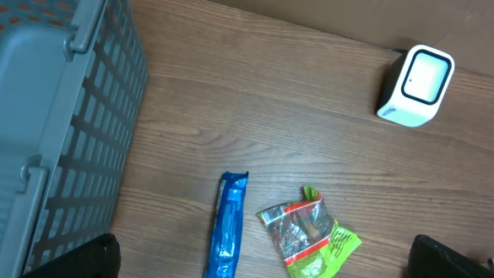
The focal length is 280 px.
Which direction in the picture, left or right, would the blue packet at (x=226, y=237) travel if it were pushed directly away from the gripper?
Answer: Left.
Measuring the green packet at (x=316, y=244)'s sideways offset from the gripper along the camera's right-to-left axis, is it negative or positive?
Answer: Negative.
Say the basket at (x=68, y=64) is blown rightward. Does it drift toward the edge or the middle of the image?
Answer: The middle.
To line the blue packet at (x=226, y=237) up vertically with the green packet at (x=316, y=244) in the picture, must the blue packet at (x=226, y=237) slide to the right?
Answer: Yes.
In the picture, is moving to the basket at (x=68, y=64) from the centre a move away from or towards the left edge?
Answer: Towards.
